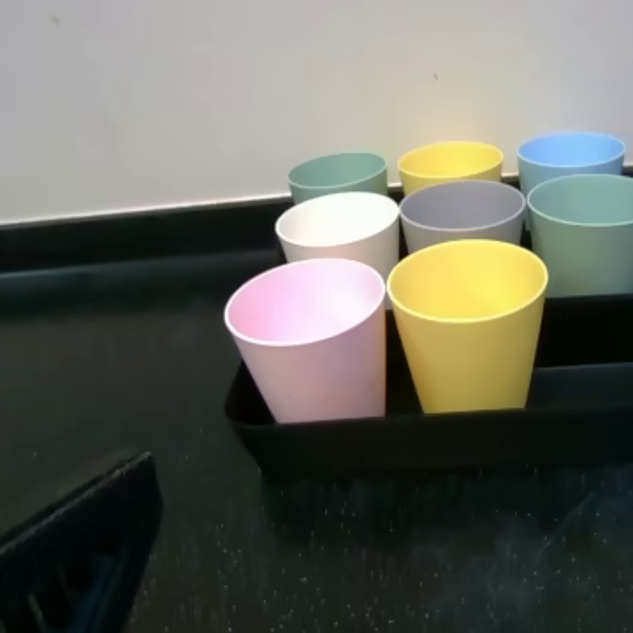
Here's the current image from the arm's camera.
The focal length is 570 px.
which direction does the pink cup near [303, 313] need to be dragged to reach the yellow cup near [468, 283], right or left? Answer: right
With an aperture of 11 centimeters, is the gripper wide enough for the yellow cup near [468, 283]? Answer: yep
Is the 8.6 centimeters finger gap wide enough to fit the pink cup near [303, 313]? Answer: yep
